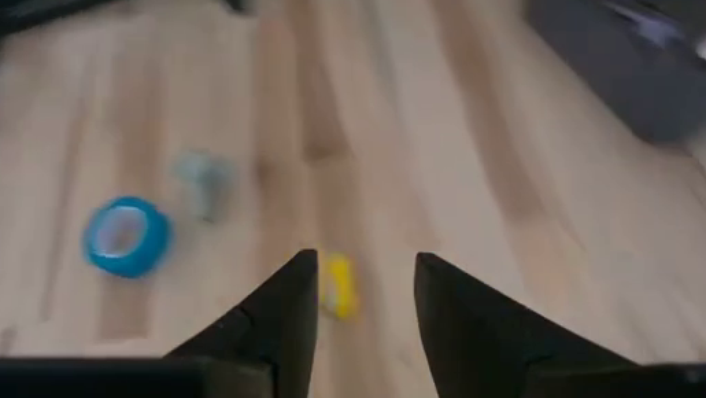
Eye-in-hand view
Tell me the distance from the viewpoint to point <587, 214>. Give it in inches. Roughly is fine.
approximately 12 inches
Using depth, how far is point <307, 181> from point <587, 214> (inches)? Roughly is fine.
approximately 8 inches
Which is further into the scene, point <311, 17> or point <701, 13>?
point <311, 17>
